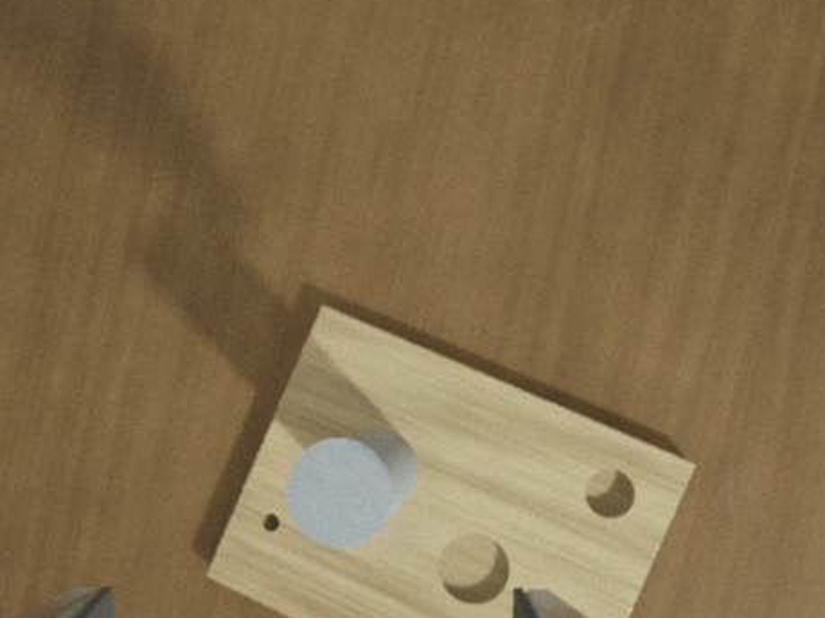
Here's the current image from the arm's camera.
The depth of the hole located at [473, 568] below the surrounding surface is 0.5 centimeters.
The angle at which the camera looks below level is 81°.
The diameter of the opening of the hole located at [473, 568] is 1.9 centimeters.
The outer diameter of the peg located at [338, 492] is 2.2 centimeters.
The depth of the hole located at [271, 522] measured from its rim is 0.7 centimeters.
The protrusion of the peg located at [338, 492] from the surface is 5.8 centimeters.
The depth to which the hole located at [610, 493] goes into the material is 0.6 centimeters.
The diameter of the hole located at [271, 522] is 0.5 centimeters.
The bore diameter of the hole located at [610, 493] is 1.3 centimeters.
